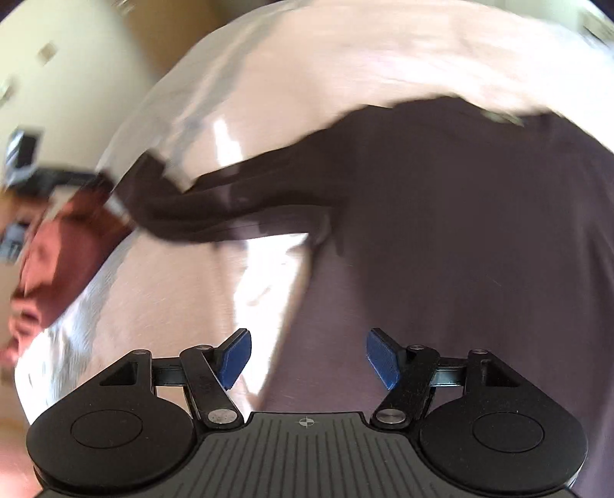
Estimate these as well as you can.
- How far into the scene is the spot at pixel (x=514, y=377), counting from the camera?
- 7 cm.
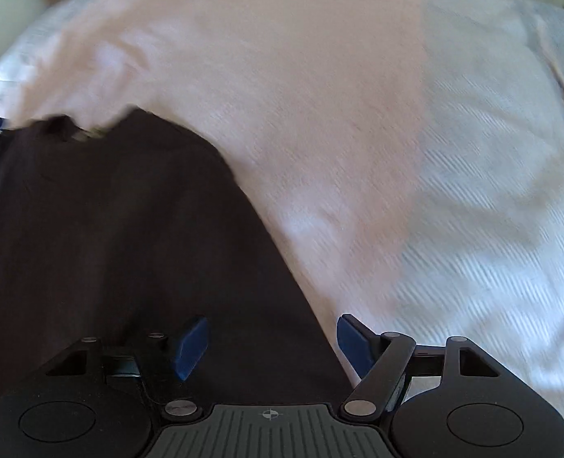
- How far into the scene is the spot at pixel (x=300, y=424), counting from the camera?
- 5 cm.
